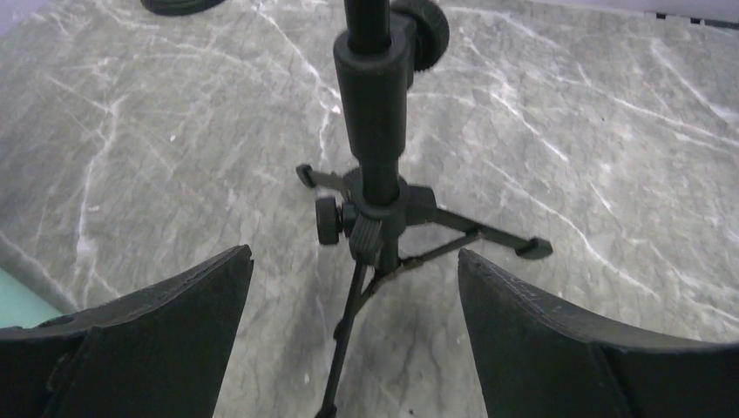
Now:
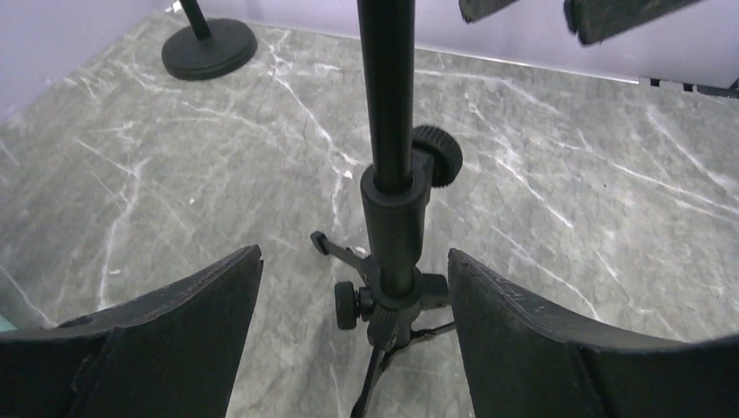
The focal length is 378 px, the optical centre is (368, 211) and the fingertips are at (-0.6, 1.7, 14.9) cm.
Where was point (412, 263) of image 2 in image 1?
[394, 156]
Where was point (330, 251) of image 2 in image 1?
[316, 182]
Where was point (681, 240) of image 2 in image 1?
[679, 172]
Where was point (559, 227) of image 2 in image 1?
[554, 160]
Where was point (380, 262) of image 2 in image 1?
[361, 163]
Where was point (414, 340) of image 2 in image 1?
[401, 267]
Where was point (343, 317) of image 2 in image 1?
[325, 229]
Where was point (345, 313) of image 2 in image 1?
[327, 225]
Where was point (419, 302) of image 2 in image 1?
[404, 214]
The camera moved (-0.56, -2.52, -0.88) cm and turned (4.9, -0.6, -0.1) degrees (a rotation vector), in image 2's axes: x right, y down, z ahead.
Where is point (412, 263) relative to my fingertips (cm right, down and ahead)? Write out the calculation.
Match in image 1: (394, 156)
Lens distortion: small
Corrected for the turn = (394, 156) rotated by (-4.9, 0.6, 0.1) degrees = (398, 189)
Parallax in y = 189 - 263 = -74 px
Pixels from centre = 189 - 211 = -22 px
Depth = (focal length * move down - pixels from centre * move ahead) / parallax = (378 * (-2.52) - (-22) * (-0.88)) / (-74) = (-952.56 - 19.36) / (-74) = -971.92 / (-74) = 13.1 cm
Right of the camera = (x - centre x) * depth / focal length = (412 - 368) * 13.1 / 378 = 1.5 cm
Down from the camera = (y - centre y) * depth / focal length = (263 - 211) * 13.1 / 378 = 1.8 cm
Offset = (right, down, depth) - fingertips = (1.5, 1.8, 13.1) - (-0.6, 1.7, 14.9) = (2.1, 0.1, -1.8) cm
If I closed now, would that point be between the fingertips? maybe
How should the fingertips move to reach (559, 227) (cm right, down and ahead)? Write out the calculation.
Match in image 1: (554, 160)
Lens distortion: small
Corrected for the turn = (554, 160) rotated by (-4.9, 0.6, 0.1) degrees = (558, 193)
Parallax in y = 193 - 227 = -34 px
Pixels from centre = 193 - 211 = -18 px
Depth = (focal length * move down - pixels from centre * move ahead) / parallax = (378 * (-2.52) - (-18) * (-0.88)) / (-34) = (-952.56 - 15.84) / (-34) = -968.4 / (-34) = 28.5 cm
Right of the camera ~ 14.6 cm
Down from the camera ~ 1.2 cm
Offset = (right, down, depth) - fingertips = (14.6, 1.2, 28.5) - (-0.6, 1.7, 14.9) = (15.2, -0.5, 13.6) cm
If I closed now, would that point be between the fingertips? no
